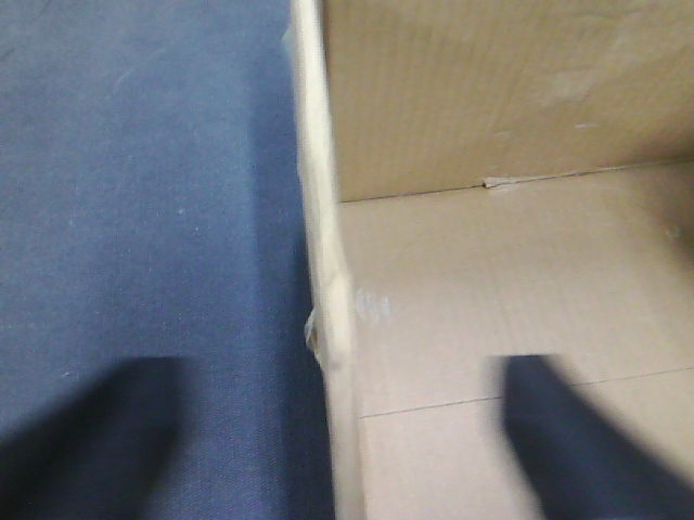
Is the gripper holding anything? No, nothing is between its fingers.
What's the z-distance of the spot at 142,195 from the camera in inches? The depth is 16 inches.
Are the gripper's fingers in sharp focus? No, they are blurry.
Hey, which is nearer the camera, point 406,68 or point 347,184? That's point 406,68.
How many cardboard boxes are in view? There is one cardboard box in view.
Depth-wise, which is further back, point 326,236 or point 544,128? Probably point 544,128.
